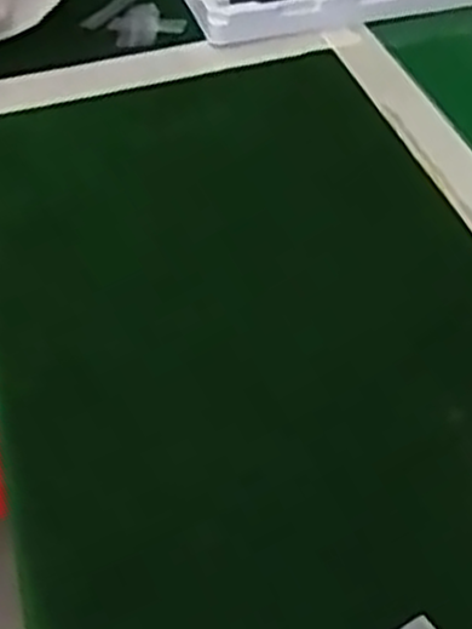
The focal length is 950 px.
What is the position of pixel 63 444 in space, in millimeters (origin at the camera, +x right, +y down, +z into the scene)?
(-87, 66, 493)

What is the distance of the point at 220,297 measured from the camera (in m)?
0.562

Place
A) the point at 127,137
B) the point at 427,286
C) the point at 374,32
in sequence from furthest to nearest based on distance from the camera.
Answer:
1. the point at 374,32
2. the point at 127,137
3. the point at 427,286

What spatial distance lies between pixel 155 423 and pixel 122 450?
0.024 m

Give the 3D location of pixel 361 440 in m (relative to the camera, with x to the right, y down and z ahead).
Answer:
(0.064, 0.064, 0.480)

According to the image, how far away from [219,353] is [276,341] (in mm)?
33

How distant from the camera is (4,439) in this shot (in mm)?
502

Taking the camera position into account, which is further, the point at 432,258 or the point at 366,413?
the point at 432,258

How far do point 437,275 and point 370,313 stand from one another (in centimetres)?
4.7

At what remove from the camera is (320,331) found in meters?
0.543

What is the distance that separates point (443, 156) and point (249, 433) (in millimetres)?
261

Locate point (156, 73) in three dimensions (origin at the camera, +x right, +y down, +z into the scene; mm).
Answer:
(-62, -191, 762)

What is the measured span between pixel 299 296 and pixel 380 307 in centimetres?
5.0

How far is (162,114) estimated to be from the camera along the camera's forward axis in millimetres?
726

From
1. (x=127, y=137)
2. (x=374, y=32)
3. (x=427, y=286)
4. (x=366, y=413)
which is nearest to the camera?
(x=366, y=413)

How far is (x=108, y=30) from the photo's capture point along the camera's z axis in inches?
31.94

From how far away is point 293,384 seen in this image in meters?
0.514

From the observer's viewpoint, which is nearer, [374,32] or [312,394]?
[312,394]

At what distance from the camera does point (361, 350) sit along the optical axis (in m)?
0.527

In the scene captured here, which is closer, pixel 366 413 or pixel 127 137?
pixel 366 413

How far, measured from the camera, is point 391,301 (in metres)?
0.544

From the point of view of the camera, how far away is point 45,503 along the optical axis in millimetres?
474

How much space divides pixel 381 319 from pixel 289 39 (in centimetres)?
33.4
